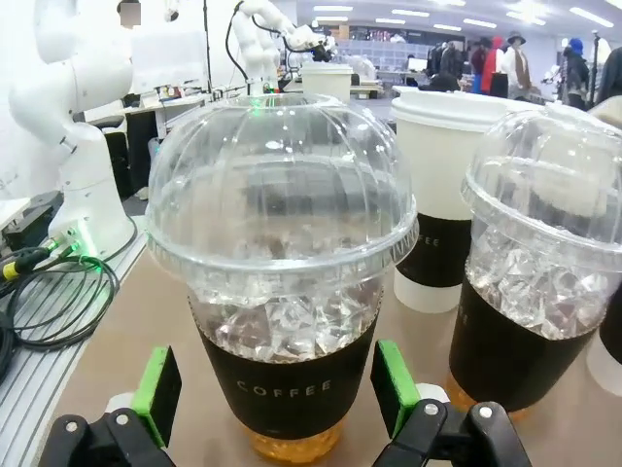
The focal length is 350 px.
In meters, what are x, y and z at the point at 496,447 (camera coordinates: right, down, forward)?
(0.049, 0.052, 0.071)

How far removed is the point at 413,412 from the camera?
0.090 m

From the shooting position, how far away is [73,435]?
0.228 feet

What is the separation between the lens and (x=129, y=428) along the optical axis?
0.257 feet

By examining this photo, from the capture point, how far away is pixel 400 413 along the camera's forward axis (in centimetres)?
9.7

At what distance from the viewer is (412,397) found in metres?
0.098

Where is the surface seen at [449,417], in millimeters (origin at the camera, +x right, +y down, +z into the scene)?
(42, 50, 89)

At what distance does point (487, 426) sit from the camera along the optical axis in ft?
0.257

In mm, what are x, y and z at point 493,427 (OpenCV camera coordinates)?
(51, 50, 78)

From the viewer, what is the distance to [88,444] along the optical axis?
7.3cm

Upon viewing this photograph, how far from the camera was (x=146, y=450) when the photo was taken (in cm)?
7.2

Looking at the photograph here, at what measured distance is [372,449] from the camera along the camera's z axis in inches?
6.70
